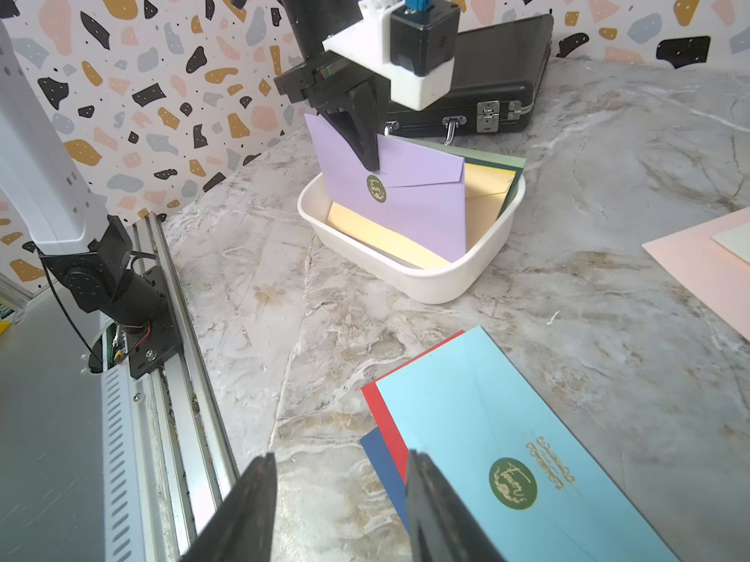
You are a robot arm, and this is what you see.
Please compute the straight-line distance between the green round seal at (x=512, y=481) and the lilac envelope at (x=423, y=209).
21.9 centimetres

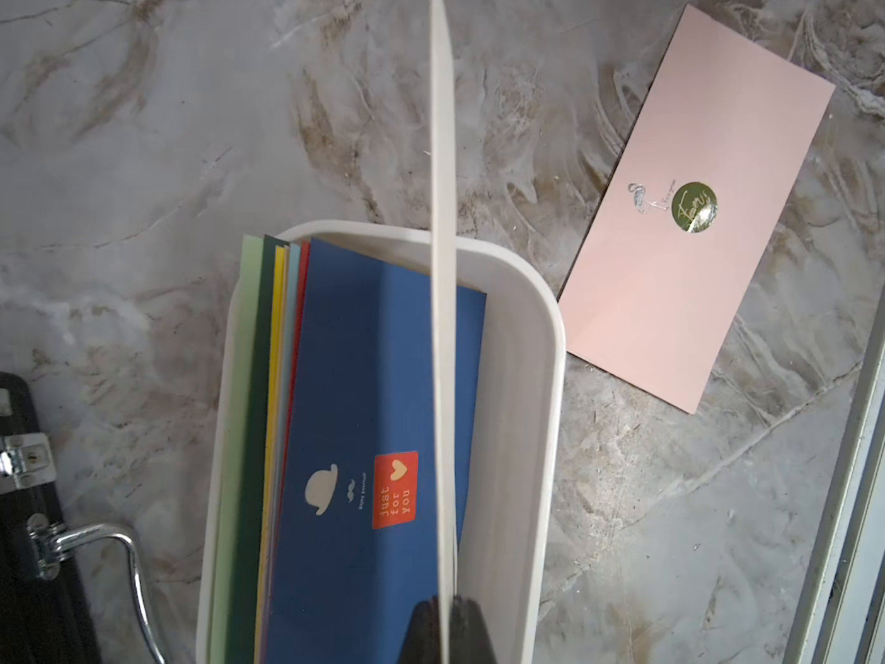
Please compute the straight-line distance between the shallow white plastic box at (x=503, y=536) and the envelope at (x=730, y=113).
29.1 centimetres

